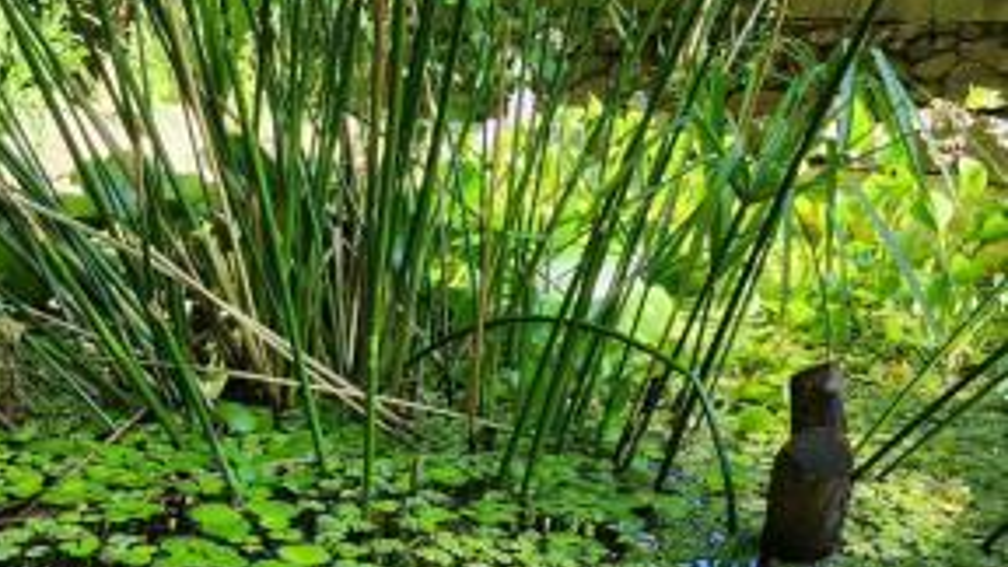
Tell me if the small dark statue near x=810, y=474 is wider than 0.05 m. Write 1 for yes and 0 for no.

1

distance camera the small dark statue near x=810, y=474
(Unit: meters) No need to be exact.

I'd say 1.39 m.

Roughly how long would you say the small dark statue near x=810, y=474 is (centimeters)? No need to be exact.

around 17 cm

